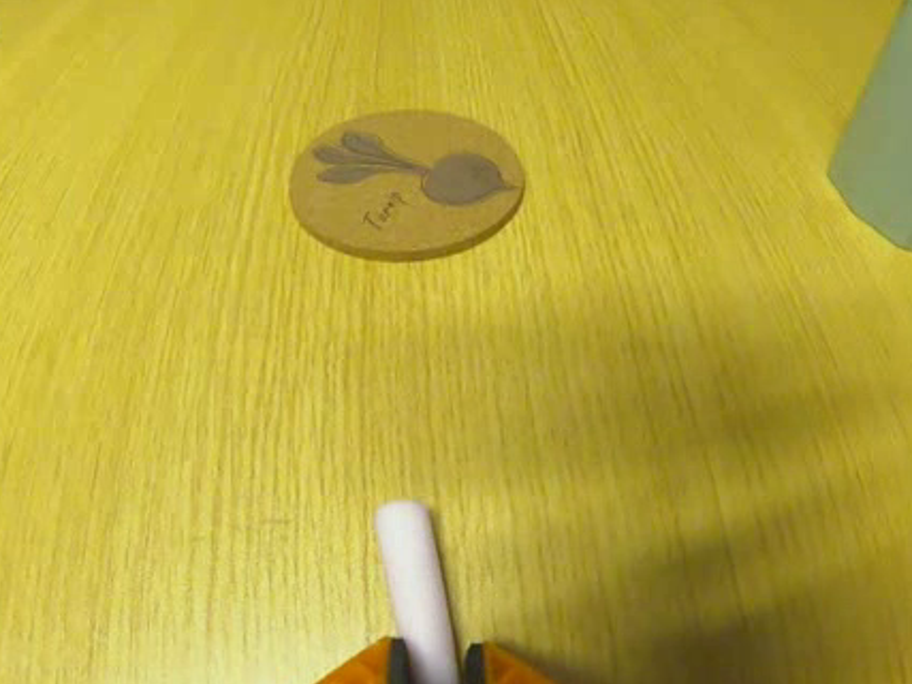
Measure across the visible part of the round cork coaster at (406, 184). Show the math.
True size ≈ 7.6 cm
Opposite edges: (289, 185), (524, 185)
Size in the image = 524 - 289 = 235 px
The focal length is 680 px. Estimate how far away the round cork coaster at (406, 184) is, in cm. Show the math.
Depth = focal length * true size / size in the image = 680 * 7.6 / 235 = 22.0 cm
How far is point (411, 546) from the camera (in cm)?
14.4
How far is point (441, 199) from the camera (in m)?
0.20
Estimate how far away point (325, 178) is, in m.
0.21
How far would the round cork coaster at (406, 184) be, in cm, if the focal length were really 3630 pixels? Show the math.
Depth = focal length * true size / size in the image = 3630 * 7.6 / 235 = 117.4 cm
